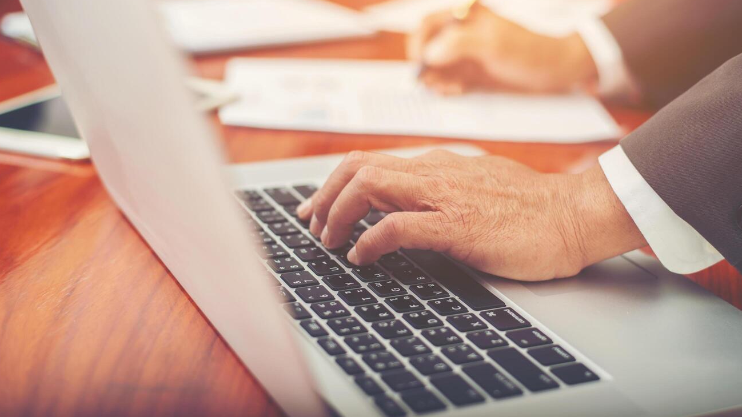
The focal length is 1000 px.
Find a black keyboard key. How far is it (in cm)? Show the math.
Pixel: (456, 280)
Edges: (406, 251), (503, 306)
Size in pixels = sqrt((503 - 406)^2 + (306 - 251)^2) = 112 px
True size: about 5.6 cm
Distance from the camera = focal length * true size / size in pixels = 1000 * 5.6 / 112 = 50.0 cm
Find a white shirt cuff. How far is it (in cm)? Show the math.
Pixel: (657, 218)
Edges: (603, 154), (700, 268)
Size in pixels = sqrt((700 - 603)^2 + (268 - 154)^2) = 150 px
True size: about 7.9 cm
Distance from the camera = focal length * true size / size in pixels = 1000 * 7.9 / 150 = 52.7 cm
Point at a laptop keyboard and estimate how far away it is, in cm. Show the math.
Pixel: (403, 319)
Edges: (236, 195), (589, 381)
Size in pixels = sqrt((589 - 236)^2 + (381 - 195)^2) = 399 px
True size: about 18.3 cm
Distance from the camera = focal length * true size / size in pixels = 1000 * 18.3 / 399 = 45.9 cm
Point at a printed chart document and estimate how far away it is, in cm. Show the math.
Pixel: (397, 102)
Edges: (226, 82), (619, 129)
Size in pixels = sqrt((619 - 226)^2 + (129 - 82)^2) = 396 px
True size: about 30.1 cm
Distance from the camera = focal length * true size / size in pixels = 1000 * 30.1 / 396 = 76.0 cm
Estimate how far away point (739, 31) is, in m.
0.771
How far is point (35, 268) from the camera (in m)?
0.514
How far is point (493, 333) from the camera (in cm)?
45.8
